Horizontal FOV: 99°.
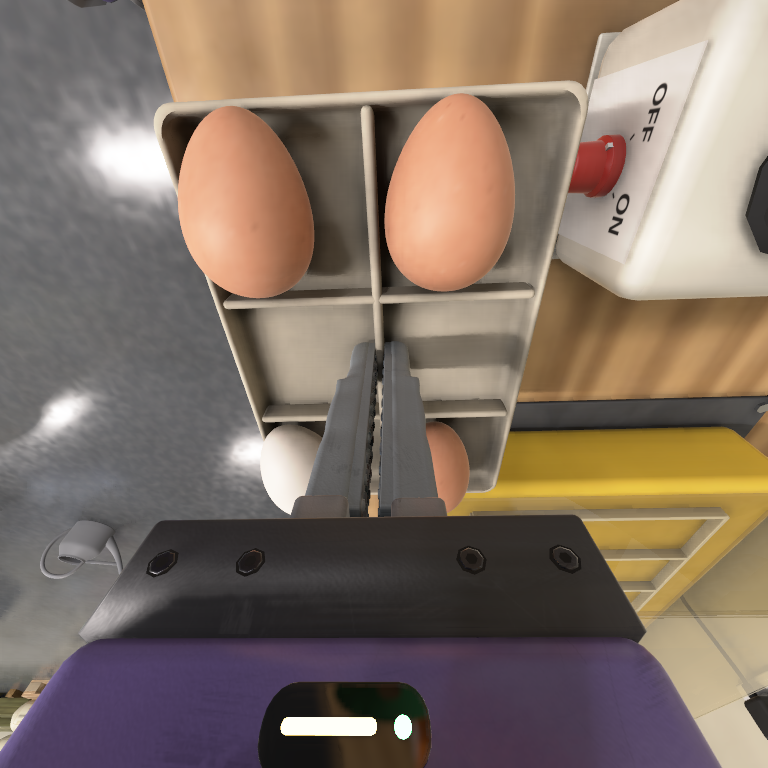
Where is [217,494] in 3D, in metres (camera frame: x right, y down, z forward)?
(-0.935, 0.620, 1.840)

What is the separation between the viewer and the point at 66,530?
1946 millimetres

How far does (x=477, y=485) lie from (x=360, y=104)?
203mm

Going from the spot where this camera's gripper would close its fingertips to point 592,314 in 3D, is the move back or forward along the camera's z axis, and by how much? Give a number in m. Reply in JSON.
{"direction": "forward", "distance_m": 0.111}

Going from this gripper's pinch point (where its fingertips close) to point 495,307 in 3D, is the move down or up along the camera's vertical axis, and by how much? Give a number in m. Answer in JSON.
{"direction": "up", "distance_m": 0.022}

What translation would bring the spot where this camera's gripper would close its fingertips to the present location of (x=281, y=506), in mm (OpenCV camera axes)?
(-53, 79, 8)

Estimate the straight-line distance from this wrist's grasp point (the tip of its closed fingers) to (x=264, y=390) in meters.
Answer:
0.069

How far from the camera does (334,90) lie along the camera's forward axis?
0.197m

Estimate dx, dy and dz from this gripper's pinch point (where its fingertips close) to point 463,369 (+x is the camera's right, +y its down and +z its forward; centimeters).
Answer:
(4.4, 0.6, 0.7)

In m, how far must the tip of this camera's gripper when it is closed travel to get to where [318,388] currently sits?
0.041

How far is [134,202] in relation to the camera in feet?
3.311

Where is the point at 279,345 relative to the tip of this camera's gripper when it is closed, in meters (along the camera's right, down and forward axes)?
(-0.052, -0.006, -0.001)

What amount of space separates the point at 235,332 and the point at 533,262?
0.447 ft

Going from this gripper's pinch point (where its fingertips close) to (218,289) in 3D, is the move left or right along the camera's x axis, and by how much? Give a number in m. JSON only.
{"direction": "left", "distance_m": 0.069}

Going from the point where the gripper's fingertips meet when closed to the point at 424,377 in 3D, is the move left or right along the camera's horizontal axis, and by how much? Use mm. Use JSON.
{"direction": "right", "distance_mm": 23}

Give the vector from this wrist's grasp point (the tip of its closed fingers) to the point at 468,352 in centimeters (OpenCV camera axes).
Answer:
(4.5, -0.2, 0.1)

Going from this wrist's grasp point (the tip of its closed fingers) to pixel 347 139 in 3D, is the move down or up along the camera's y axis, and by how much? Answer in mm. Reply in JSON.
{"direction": "up", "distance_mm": 74}

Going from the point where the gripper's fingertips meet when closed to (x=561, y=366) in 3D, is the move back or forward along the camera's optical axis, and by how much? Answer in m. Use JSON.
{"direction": "forward", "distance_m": 0.141}

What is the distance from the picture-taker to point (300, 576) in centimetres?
5.3

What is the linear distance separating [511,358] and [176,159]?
0.161 meters
